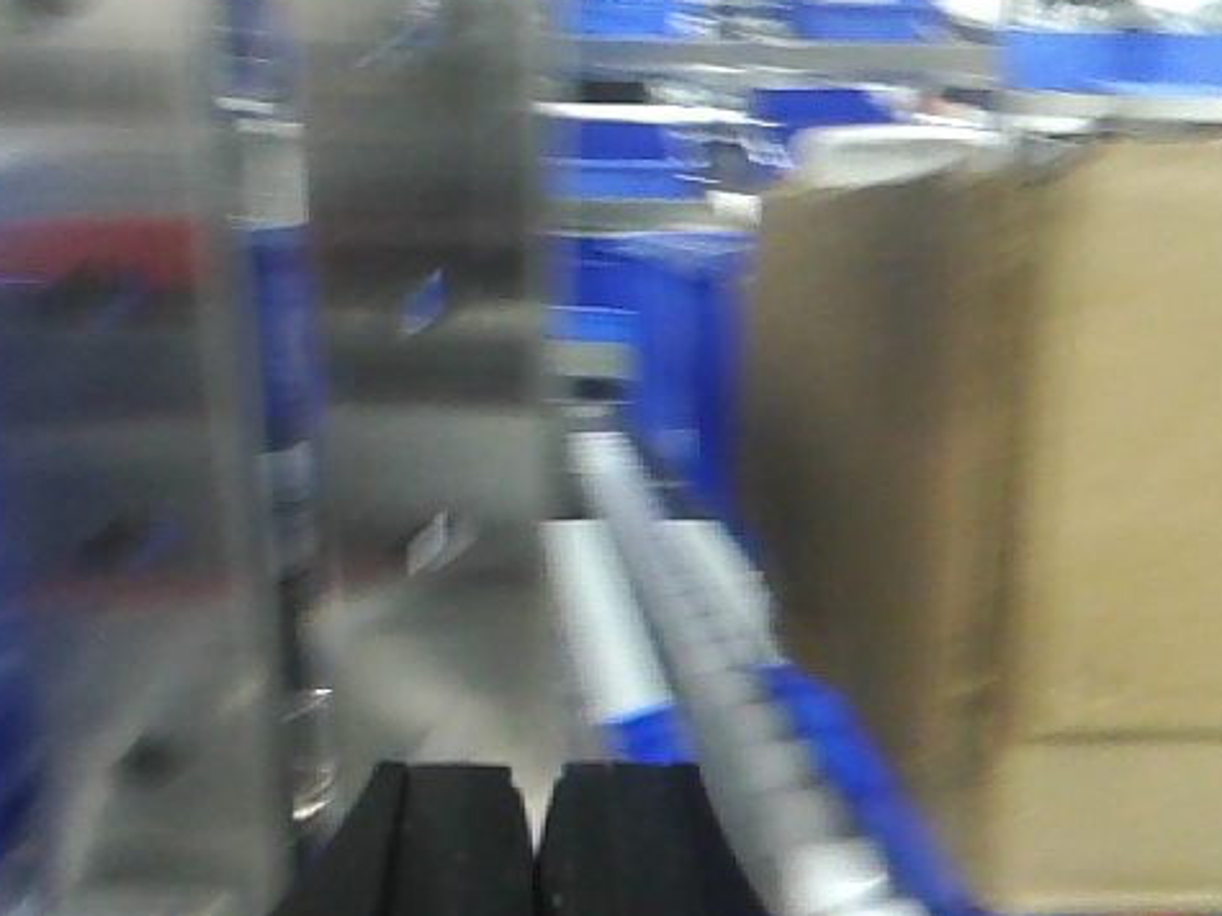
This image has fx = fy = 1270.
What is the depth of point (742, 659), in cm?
52.9
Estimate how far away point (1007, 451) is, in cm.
30.3
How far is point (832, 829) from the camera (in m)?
0.408
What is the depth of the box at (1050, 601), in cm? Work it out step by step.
Physical span: about 18.1 cm
Opposite edges: (1050, 171), (1050, 912)
Span in the image = 912 - 171 = 741 px
Depth = focal length * physical span / span in the image = 1270 * 18.1 / 741 = 31.0 cm
